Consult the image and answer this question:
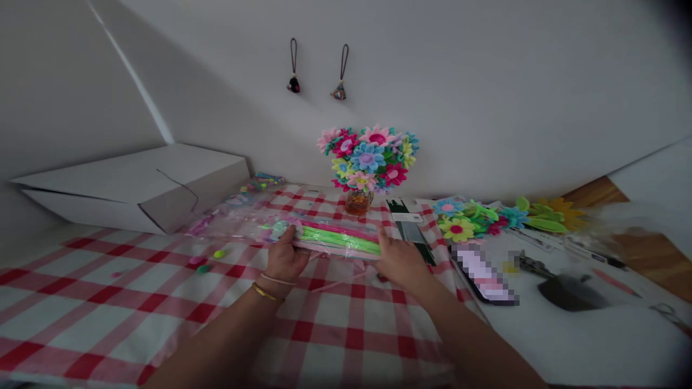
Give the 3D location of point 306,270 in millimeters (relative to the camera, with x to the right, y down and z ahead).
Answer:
(-93, 218, 370)

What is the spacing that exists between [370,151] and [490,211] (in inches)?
15.34

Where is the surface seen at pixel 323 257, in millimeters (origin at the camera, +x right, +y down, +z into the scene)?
(-61, 196, 408)

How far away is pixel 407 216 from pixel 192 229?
60.2 cm

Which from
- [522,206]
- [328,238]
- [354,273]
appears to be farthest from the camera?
[522,206]

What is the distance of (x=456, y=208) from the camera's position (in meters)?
0.468

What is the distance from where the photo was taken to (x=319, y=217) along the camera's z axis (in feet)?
1.767

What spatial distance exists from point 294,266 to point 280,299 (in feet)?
0.198

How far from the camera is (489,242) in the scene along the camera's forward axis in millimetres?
530

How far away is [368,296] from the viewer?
13.24 inches

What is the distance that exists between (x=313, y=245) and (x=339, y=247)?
48mm

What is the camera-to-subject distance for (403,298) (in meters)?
0.337

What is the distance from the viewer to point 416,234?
0.530 meters

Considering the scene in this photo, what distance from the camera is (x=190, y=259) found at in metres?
0.354

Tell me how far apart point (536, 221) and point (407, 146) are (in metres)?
0.643

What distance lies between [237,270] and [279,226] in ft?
0.486

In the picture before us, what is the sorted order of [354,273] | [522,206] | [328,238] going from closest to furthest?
[328,238] < [354,273] < [522,206]

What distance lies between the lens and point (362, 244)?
0.312 m

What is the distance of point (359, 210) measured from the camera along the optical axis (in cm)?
54.8

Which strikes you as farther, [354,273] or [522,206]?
[522,206]

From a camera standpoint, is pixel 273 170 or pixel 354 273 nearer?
pixel 354 273

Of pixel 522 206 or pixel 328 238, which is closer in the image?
pixel 328 238

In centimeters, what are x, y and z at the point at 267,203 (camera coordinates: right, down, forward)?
(-26.6, 3.4, 55.3)
